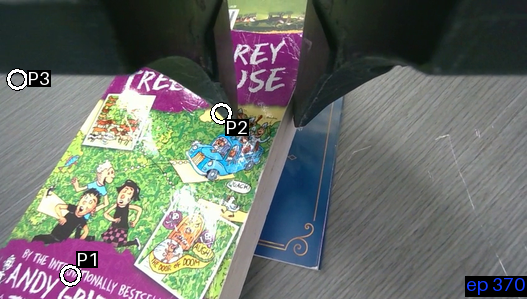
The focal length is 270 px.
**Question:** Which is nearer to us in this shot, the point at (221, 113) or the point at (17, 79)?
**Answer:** point at (221, 113)

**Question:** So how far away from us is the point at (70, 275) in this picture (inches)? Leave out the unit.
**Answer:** 5

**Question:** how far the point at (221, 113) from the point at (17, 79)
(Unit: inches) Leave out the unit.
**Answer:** 10

